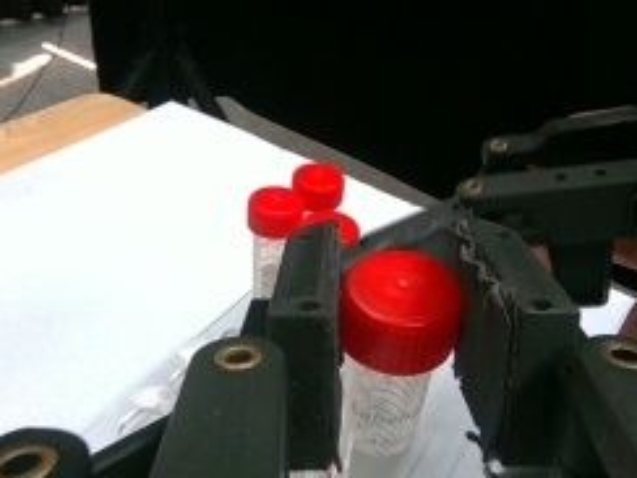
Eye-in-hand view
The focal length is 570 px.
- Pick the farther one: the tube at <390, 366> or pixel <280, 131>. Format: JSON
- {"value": "pixel <280, 131>"}
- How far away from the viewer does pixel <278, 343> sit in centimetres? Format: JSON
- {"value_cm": 7.6}
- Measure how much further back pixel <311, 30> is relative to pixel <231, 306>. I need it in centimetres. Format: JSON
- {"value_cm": 85.8}
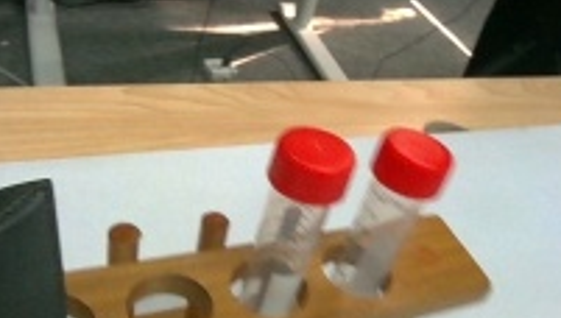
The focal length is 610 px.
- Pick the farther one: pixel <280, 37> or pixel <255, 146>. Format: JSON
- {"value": "pixel <280, 37>"}
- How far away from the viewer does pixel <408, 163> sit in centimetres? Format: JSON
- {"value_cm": 15.8}
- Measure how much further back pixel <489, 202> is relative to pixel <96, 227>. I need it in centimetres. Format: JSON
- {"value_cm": 8.8}
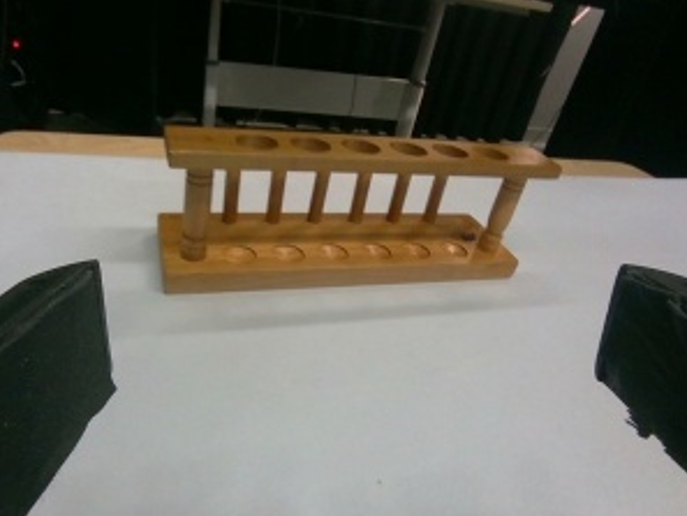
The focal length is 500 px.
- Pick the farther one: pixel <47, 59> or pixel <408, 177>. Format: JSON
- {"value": "pixel <47, 59>"}
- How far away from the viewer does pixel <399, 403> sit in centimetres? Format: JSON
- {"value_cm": 24.2}
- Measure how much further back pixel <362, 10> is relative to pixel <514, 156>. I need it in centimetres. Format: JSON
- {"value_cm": 164.0}
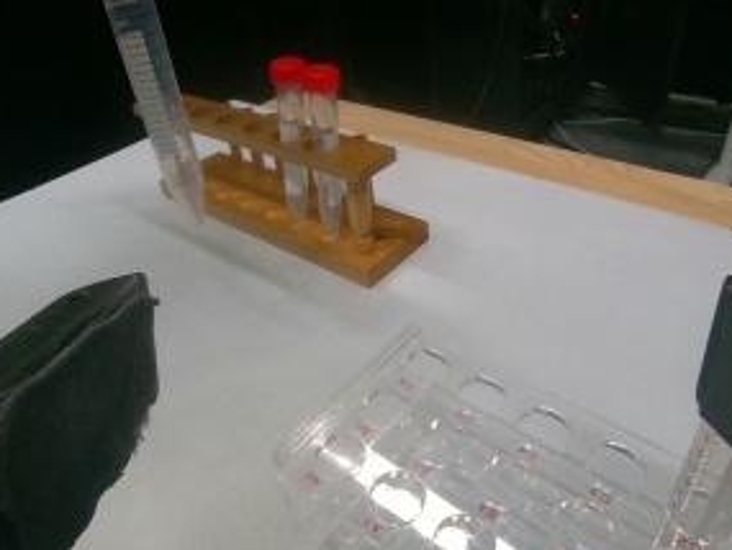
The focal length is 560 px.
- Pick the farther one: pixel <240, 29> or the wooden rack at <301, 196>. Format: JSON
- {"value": "pixel <240, 29>"}
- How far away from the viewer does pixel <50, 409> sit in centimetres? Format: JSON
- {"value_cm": 6.1}
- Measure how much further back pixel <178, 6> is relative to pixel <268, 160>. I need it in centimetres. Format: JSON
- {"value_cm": 73.1}
